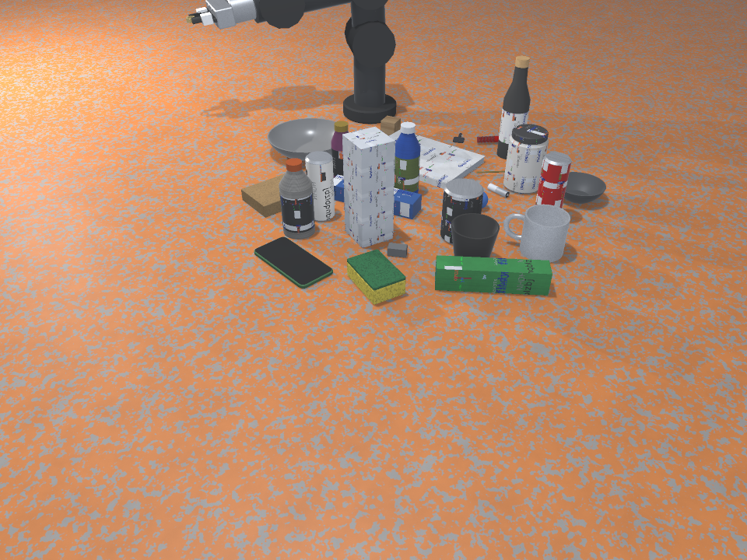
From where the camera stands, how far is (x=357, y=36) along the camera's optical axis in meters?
1.559

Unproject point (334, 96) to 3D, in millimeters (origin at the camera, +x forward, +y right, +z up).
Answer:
(1847, -111, 528)

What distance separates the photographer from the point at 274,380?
3.120 feet

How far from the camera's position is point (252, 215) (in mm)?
1323

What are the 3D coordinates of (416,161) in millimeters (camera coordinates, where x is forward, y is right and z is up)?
(1333, 89, 246)

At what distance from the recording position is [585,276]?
1158mm

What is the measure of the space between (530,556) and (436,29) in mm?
2049

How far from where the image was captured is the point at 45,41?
224.9 cm

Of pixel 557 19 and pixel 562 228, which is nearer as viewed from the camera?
pixel 562 228

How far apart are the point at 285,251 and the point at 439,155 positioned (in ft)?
1.636

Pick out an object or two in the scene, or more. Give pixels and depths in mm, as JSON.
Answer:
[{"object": "phone", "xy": [293, 262], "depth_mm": 1177}, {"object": "bowl", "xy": [302, 137], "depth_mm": 1599}]

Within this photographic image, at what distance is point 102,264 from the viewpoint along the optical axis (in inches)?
46.71

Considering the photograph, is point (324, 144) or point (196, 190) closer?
point (196, 190)

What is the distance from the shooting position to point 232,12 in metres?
1.496

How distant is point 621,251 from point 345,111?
829 millimetres

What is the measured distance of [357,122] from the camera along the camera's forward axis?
5.567 ft

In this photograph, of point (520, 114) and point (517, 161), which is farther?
point (520, 114)

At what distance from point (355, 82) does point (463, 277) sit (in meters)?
0.794
